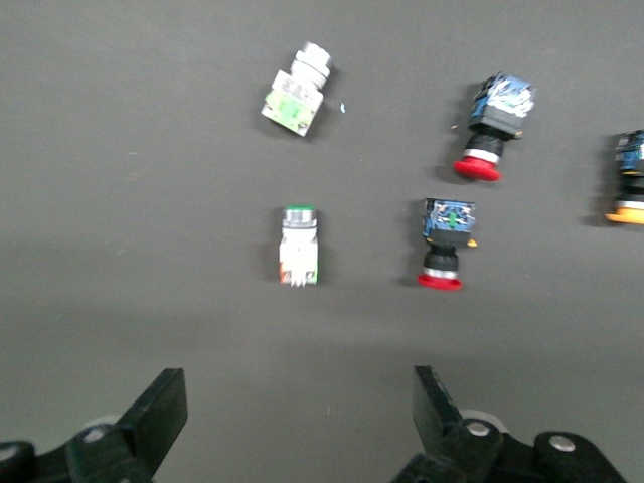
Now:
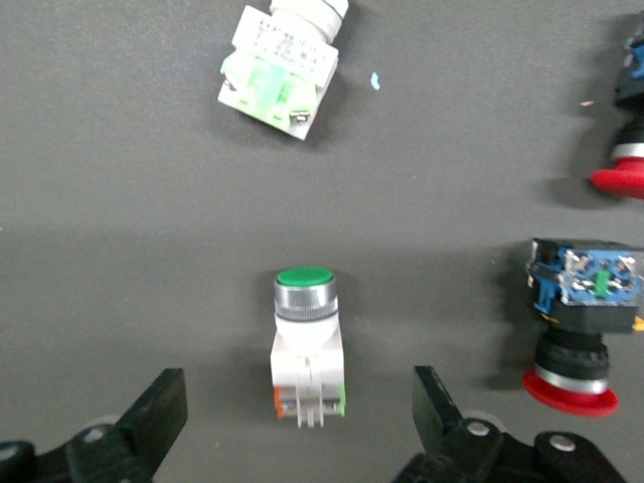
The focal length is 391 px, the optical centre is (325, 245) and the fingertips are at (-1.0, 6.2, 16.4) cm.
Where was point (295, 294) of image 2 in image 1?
[294, 214]
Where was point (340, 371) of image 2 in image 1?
[315, 256]
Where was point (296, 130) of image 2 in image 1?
[300, 131]
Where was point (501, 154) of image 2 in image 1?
[408, 150]
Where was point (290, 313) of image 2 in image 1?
[291, 224]
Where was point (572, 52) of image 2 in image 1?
[446, 100]
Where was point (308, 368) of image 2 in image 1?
[299, 252]
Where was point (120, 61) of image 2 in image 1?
[210, 89]
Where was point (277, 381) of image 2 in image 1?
[282, 259]
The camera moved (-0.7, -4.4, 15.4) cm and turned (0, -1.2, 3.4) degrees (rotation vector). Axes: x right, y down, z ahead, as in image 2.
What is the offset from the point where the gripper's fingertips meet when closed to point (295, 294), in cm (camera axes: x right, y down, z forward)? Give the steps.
Same point in image 1: (294, 214)
Lens distortion: small
With the camera's turn undone = (294, 214) rotated by (0, 1.2, -3.4) degrees = (300, 216)
Parallax in y = 216 - 294 = -78 px
Pixels from centre = 216 - 245 = -29 px
Depth = (focal length * move down - pixels from centre * move ahead) / parallax = (391 * (-4.4) - (-29) * 15.4) / (-78) = (-1720.4 - (-446.6)) / (-78) = -1273.8 / (-78) = 16.3 cm
Right of the camera = (x - centre x) * depth / focal length = (295 - 325) * 16.3 / 391 = -1.3 cm
Down from the camera = (y - centre y) * depth / focal length = (294 - 245) * 16.3 / 391 = 2.0 cm
Offset = (right, down, depth) - fingertips = (-1.3, 2.0, 16.3) - (-1.0, 6.2, 16.4) = (-0.3, -4.2, -0.1) cm
Between the fingers? no
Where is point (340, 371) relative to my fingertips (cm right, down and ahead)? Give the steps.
Same point in image 1: (315, 256)
Lens distortion: small
With the camera's turn undone = (315, 256) rotated by (0, 1.2, -3.4) degrees = (324, 256)
Parallax in y = 256 - 371 = -115 px
Pixels from centre = 256 - 245 = 11 px
Depth = (focal length * move down - pixels from centre * move ahead) / parallax = (391 * (-4.4) - 11 * 15.4) / (-115) = (-1720.4 - 169.4) / (-115) = -1889.8 / (-115) = 16.4 cm
Right of the camera = (x - centre x) * depth / focal length = (340 - 325) * 16.4 / 391 = 0.6 cm
Down from the camera = (y - centre y) * depth / focal length = (371 - 245) * 16.4 / 391 = 5.3 cm
Offset = (right, down, depth) - fingertips = (0.6, 5.3, 16.4) - (-1.0, 6.2, 16.4) = (1.6, -0.9, 0.0) cm
Between the fingers? yes
